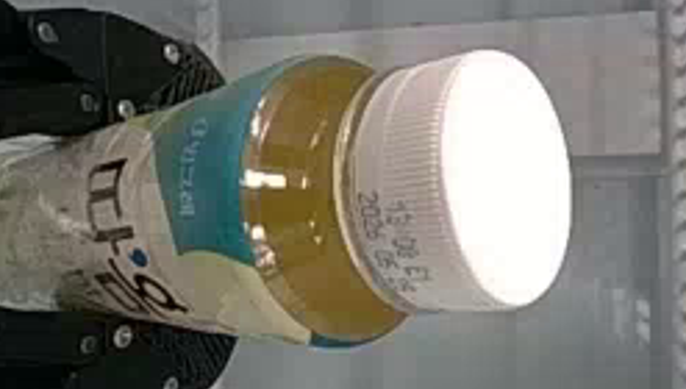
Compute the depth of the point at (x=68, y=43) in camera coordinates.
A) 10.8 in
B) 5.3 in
B) 5.3 in
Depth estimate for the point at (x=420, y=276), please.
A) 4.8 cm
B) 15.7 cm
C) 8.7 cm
C) 8.7 cm
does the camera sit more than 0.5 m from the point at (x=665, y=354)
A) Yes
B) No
B) No
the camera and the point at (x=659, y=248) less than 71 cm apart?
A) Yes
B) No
A) Yes
